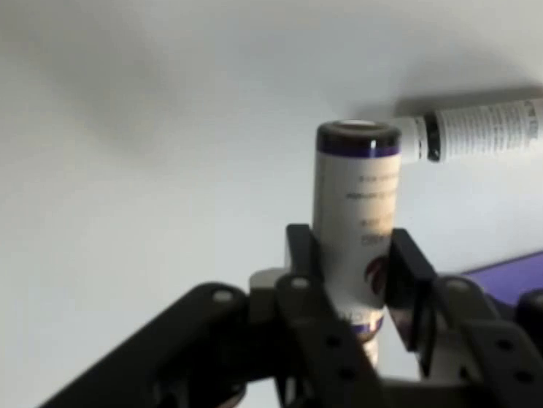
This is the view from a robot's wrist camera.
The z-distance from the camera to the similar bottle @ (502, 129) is 233 mm.
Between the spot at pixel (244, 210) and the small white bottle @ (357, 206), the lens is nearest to the small white bottle @ (357, 206).
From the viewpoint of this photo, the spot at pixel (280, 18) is 242 mm away.
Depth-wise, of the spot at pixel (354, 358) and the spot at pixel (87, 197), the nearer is the spot at pixel (354, 358).
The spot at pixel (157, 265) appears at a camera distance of 300 mm.
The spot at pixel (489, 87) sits 247 mm from the camera.
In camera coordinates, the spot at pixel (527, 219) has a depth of 272 mm.
